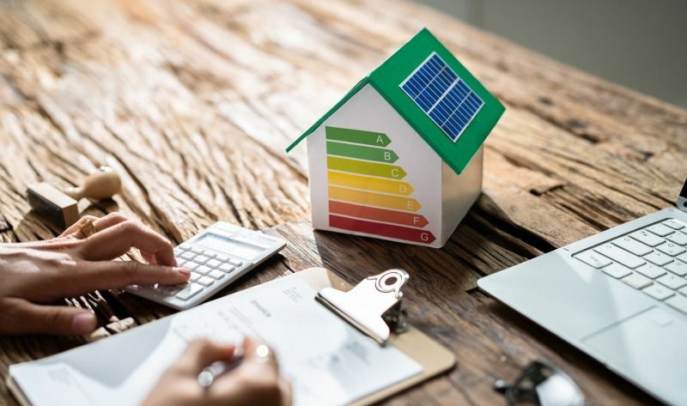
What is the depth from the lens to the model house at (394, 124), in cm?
89.5
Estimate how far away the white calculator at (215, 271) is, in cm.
85.4
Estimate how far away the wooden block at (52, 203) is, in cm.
101.2
